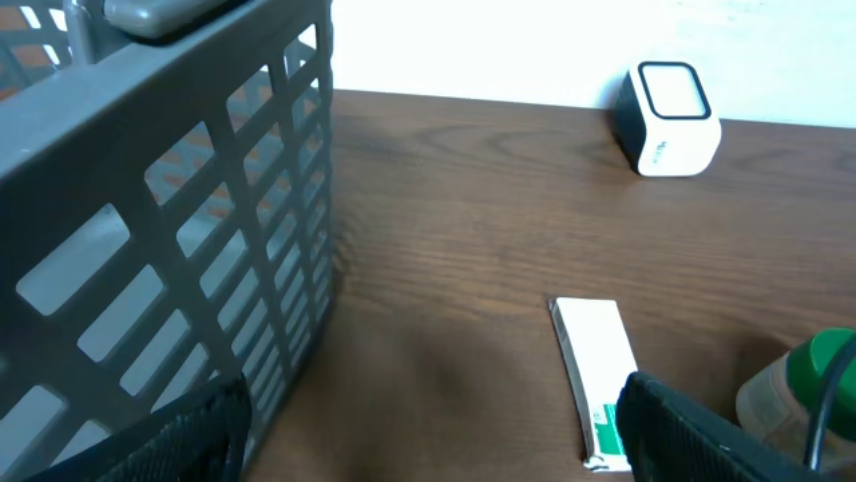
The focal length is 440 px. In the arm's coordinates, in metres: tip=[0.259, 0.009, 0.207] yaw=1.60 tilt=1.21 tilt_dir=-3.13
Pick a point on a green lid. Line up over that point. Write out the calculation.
Green lid: at (809, 356)
Spot straight below the gripper: below the picture
Error right in the picture ≈ 0.239 m
Error up in the picture ≈ 0.087 m
Picture right, in the arm's axes = (cos(yaw), sin(yaw)) = (cos(1.60), sin(1.60)) = (-0.029, 1.000)
Picture up, in the arm's axes = (-sin(yaw), cos(yaw)) = (-1.000, -0.029)
Move = error right × picture right + error up × picture up = 0.239 × (-0.029, 1.000) + 0.087 × (-1.000, -0.029) = (-0.094, 0.236) m
New position = tip + move = (0.259, 0.009) + (-0.094, 0.236) = (0.165, 0.245) m
Distance to move = √((-0.094)² + 0.236²) = 0.254 m
Lined up already (within 0.02 m)? 0.254 ≥ 0.02, so no
